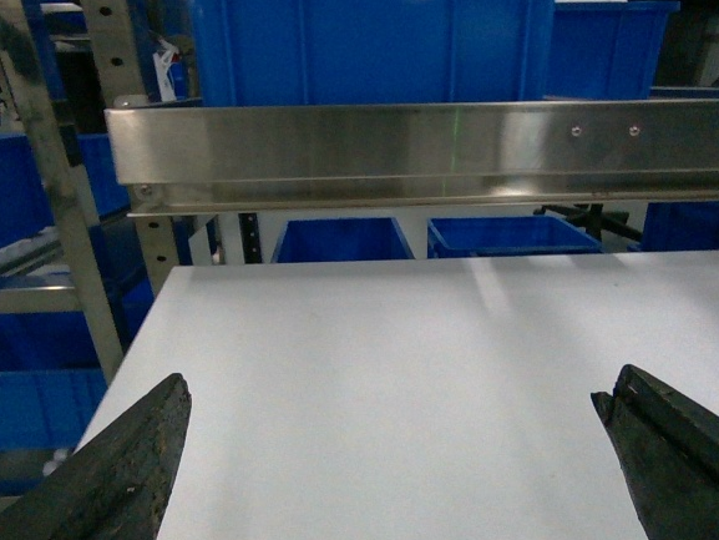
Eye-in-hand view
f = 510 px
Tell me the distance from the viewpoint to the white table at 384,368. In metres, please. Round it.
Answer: ~0.42 metres
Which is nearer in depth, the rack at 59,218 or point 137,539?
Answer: point 137,539
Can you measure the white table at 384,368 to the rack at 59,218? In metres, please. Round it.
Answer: ~0.46 metres
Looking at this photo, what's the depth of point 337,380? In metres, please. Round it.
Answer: ~0.41 metres
